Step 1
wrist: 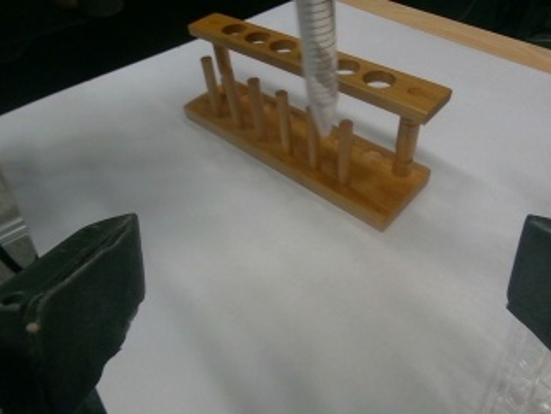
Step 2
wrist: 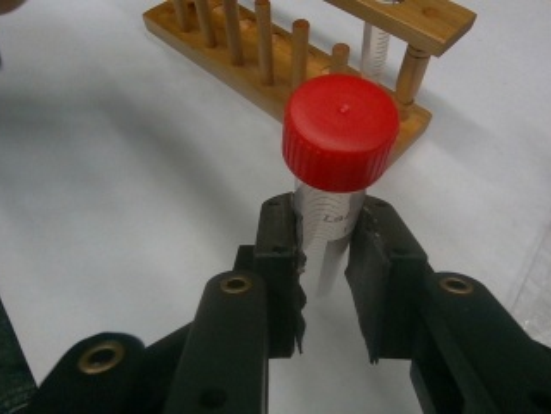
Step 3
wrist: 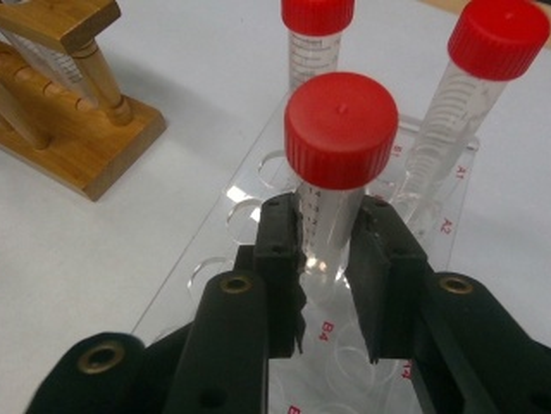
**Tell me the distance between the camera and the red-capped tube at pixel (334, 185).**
Roughly 0.057 m from the viewpoint.

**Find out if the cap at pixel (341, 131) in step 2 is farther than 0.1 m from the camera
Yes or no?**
no

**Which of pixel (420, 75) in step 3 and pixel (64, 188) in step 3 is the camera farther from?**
Pixel (420, 75) in step 3 sits farther back.

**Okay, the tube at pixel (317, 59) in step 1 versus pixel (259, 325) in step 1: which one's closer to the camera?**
The tube at pixel (317, 59) in step 1 is in front.

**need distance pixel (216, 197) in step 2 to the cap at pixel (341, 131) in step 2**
It comes to 0.187 m.

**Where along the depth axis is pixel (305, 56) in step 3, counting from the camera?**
About 0.113 m from the camera.

